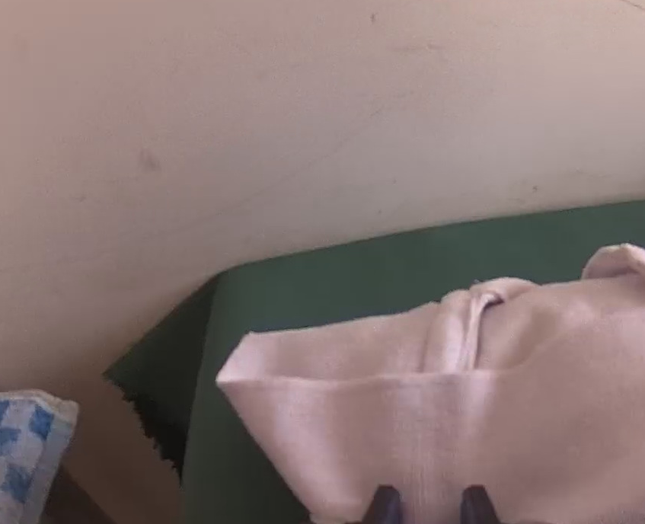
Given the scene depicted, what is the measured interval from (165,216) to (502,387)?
24.8cm

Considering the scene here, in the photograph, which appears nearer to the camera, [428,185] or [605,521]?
[605,521]

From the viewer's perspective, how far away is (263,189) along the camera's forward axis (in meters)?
0.335

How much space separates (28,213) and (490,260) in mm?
288

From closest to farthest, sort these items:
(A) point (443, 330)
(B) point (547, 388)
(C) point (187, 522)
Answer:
(B) point (547, 388), (A) point (443, 330), (C) point (187, 522)

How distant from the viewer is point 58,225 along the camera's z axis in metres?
0.339

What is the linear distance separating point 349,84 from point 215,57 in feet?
0.246

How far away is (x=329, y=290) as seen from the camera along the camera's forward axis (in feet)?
1.008

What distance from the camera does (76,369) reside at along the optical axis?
40.3cm

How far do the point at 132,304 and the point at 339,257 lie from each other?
151 mm

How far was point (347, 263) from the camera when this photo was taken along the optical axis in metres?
0.324

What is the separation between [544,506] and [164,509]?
0.472 meters

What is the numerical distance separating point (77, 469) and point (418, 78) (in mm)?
440

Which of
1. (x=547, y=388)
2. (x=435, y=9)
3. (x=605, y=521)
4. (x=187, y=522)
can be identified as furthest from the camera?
(x=435, y=9)

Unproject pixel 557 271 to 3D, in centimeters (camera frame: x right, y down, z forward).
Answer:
(12.3, 0.3, 28.0)

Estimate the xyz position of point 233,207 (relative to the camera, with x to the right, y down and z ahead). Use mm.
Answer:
(-55, -34, 341)

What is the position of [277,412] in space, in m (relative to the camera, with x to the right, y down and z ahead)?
(-0.014, 0.043, 0.161)

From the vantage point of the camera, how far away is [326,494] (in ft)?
0.481

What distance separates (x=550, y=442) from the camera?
0.142 m

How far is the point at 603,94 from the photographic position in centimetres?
30.1

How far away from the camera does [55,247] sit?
34.8 cm

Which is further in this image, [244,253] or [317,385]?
[244,253]

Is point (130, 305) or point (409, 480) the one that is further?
point (130, 305)
